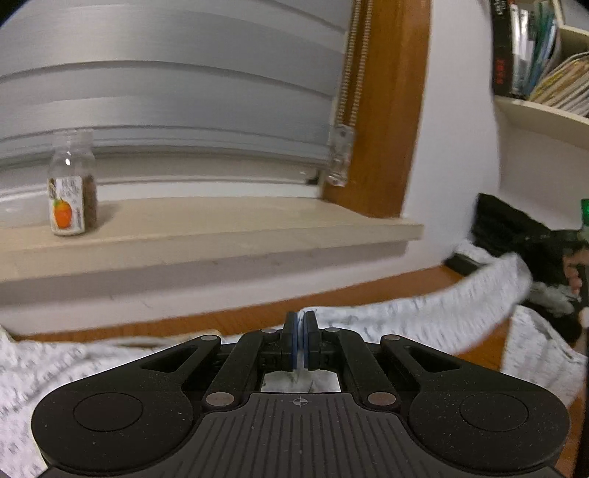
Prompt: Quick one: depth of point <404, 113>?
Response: 34.4 cm

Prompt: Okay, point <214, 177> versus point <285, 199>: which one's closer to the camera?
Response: point <214, 177>

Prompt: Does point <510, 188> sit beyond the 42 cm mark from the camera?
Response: yes

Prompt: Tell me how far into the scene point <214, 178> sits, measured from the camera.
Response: 34.5 cm

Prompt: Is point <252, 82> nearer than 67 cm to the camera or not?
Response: yes

